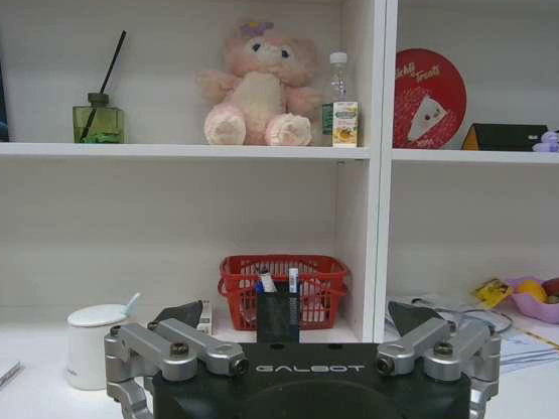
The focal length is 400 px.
Tell me how far into the scene pixel (304, 297) sits, measured from the camera. I need it in inches. No need to be exact. Write numbers in words. twenty-nine inches
does the holder at (276, 317) sit further than 15 inches away from the lens
Yes or no? yes
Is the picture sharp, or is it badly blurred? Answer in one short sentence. The picture is reasonably sharp, with no bad blur.
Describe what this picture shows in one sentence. A robot gripper is in front of white shelves holding a plush toy, a bottle, a basket and other small items.
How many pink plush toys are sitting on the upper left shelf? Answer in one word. One
